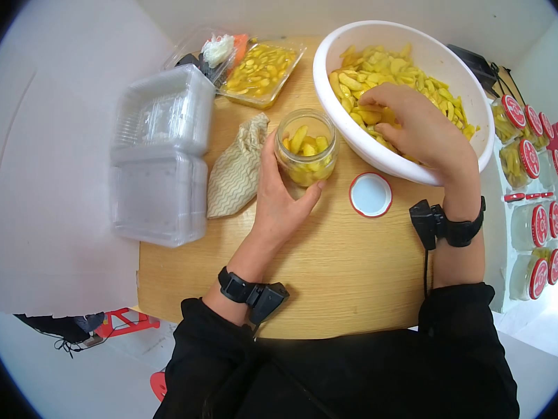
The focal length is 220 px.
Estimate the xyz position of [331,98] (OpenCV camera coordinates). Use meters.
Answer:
(0.062, -0.133, 0.227)

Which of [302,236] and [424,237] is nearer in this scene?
[424,237]

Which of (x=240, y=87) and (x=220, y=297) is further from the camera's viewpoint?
(x=240, y=87)

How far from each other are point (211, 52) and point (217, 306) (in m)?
0.45

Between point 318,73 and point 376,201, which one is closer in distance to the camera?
point 318,73

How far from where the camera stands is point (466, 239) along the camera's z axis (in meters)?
0.18

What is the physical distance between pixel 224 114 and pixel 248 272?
0.967ft

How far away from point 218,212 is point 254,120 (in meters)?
0.17

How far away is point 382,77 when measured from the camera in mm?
275

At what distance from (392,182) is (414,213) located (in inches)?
4.30

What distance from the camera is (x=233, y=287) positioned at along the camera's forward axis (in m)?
0.28

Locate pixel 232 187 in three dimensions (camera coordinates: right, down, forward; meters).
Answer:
(-0.073, -0.033, 0.329)

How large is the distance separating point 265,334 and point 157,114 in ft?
1.40

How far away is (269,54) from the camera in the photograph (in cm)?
35.3

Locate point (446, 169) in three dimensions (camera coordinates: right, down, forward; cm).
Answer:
(16.6, -3.8, 16.2)

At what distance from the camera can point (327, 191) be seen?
336 millimetres

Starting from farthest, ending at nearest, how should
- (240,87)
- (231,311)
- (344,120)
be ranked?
(240,87) > (231,311) > (344,120)

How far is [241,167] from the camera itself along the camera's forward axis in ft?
1.08

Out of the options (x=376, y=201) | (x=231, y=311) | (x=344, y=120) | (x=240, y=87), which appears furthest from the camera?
(x=240, y=87)

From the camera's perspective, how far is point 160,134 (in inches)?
12.29

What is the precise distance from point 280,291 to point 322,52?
13.52 inches

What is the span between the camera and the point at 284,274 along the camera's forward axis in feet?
1.08

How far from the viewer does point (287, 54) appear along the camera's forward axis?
0.35 metres
